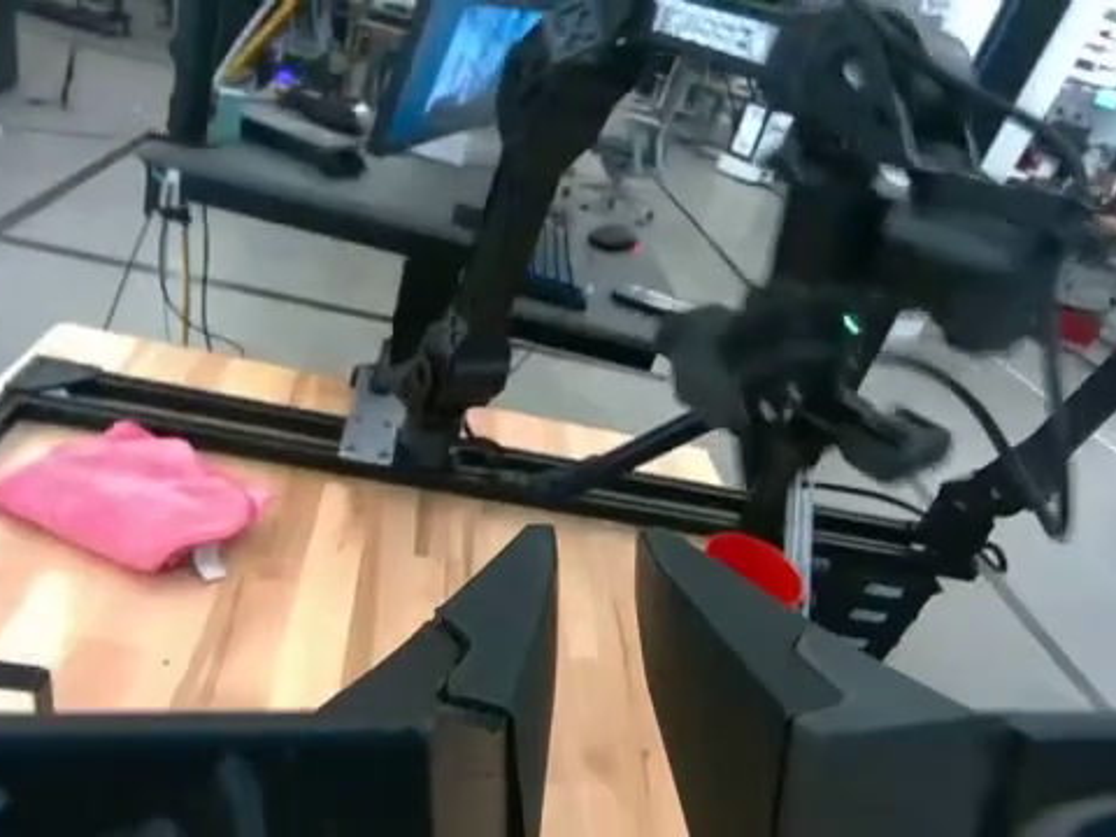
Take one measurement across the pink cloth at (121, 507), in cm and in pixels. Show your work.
Actual size ≈ 11.3 cm
Edge pixels: (99, 557), (155, 434)
Apparent size = √((155 − 99)² + (557 − 434)²) = 135 px
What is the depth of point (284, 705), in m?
0.516
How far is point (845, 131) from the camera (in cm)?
38.0
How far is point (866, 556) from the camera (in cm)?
101.7
